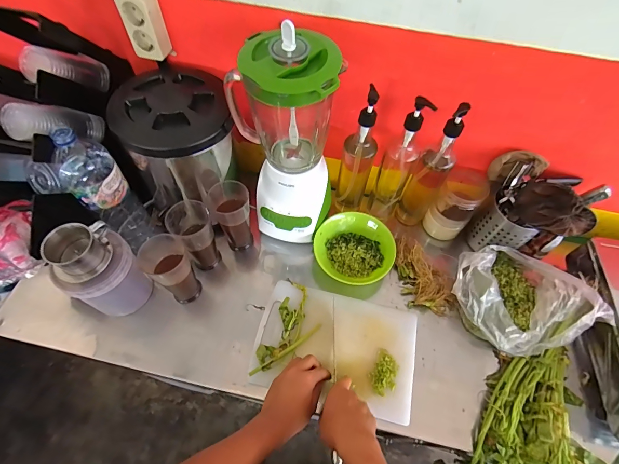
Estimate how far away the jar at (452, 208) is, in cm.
74.2
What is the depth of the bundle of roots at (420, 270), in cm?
71.0
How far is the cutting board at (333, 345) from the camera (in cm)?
63.6
